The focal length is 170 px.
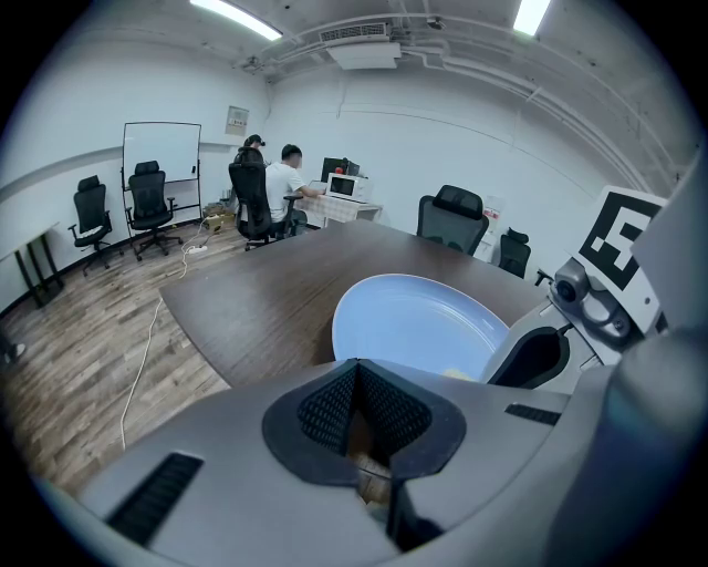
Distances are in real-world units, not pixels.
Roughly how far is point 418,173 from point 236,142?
3.626m

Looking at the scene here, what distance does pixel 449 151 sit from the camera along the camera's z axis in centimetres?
188.3

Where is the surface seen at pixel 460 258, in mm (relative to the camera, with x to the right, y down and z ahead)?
(426, -84, 606)

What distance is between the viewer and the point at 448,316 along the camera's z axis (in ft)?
0.802

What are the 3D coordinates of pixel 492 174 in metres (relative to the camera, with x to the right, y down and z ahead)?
(1.985, -1.516, 1.760)

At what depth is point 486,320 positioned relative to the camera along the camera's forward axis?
0.723 ft

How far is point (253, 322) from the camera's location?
169 millimetres

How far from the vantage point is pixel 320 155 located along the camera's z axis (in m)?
2.609

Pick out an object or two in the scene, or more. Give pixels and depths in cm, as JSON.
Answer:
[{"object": "plate", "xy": [415, 322], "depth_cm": 22.2}]

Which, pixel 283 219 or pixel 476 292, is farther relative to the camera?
pixel 283 219

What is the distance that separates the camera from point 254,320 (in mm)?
173

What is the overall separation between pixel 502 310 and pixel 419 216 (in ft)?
3.467

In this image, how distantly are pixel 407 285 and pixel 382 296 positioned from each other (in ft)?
0.176

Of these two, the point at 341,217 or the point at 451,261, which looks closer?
the point at 451,261

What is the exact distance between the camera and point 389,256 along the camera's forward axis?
0.436 meters

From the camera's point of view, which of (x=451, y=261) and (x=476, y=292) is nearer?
(x=476, y=292)

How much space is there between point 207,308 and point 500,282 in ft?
2.483

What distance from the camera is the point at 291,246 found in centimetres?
36.2
